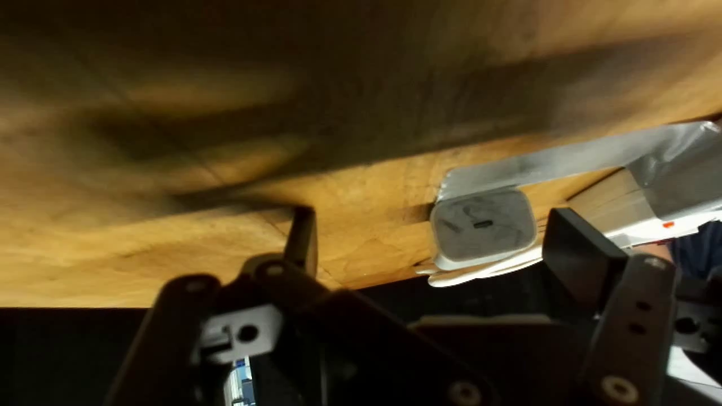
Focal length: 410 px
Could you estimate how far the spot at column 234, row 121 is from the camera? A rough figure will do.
3 inches
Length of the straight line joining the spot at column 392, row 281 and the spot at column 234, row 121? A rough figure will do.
23 inches
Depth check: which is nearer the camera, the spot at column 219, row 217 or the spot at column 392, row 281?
The spot at column 219, row 217
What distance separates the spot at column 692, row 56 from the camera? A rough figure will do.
4 inches
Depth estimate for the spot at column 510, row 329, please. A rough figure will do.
4 inches
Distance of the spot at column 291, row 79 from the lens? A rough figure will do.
3 inches
